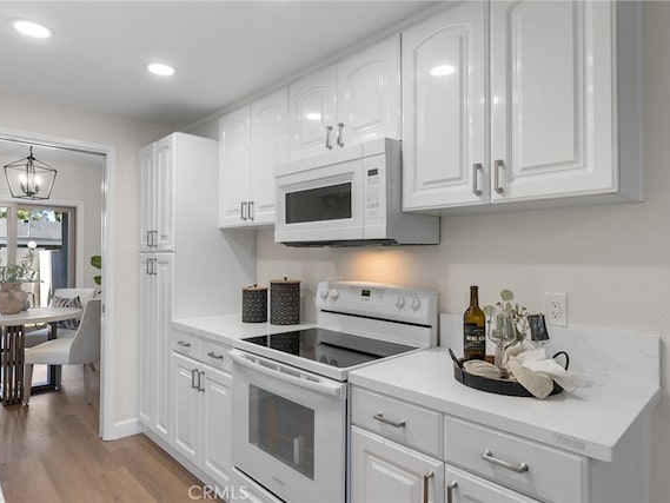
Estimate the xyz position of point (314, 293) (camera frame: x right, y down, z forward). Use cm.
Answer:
(-12, 25, 262)

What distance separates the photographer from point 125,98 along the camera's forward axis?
271 centimetres

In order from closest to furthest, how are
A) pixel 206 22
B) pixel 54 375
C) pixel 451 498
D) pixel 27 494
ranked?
pixel 451 498
pixel 206 22
pixel 27 494
pixel 54 375

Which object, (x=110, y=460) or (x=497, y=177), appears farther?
(x=110, y=460)

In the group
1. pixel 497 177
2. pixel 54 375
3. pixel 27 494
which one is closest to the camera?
pixel 497 177

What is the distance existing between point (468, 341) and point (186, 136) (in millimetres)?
2122

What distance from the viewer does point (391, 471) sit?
1403mm

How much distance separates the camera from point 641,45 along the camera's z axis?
55.6 inches

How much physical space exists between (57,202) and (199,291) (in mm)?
3348

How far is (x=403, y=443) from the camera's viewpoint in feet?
4.52

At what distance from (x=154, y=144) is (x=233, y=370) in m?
1.69

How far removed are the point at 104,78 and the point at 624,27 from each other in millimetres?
2413

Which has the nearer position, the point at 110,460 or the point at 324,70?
the point at 324,70

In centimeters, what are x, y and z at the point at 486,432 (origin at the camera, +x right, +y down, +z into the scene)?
(40, 48, 117)

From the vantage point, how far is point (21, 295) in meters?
3.89

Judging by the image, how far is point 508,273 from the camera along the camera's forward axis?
1.76 meters

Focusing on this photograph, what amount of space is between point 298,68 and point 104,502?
2.45m

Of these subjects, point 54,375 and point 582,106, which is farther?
point 54,375

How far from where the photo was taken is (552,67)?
53.2 inches

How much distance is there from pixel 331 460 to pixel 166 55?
6.47 ft

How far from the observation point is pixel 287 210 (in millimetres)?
2227

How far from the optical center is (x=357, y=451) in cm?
152

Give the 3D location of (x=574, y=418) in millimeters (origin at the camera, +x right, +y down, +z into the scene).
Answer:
(601, 421, 1110)
